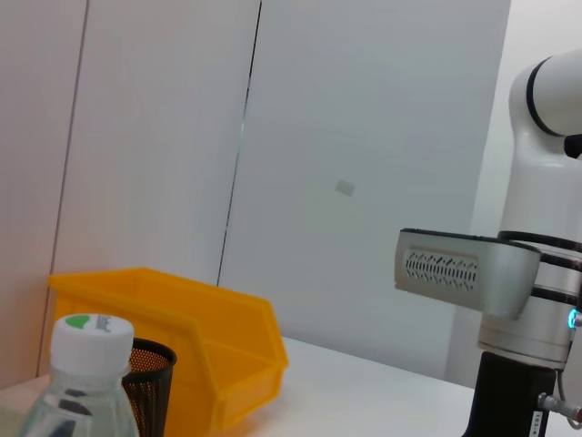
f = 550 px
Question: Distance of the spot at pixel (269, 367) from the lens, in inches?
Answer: ~22.7 in.

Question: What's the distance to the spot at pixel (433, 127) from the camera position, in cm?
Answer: ~87.9 cm.

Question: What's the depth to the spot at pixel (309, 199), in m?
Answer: ~0.934 m.

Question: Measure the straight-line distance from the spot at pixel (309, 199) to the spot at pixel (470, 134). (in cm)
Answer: ~27.4 cm.

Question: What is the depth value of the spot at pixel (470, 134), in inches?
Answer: ~34.0 in.

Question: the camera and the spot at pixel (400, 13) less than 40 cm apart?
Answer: No.

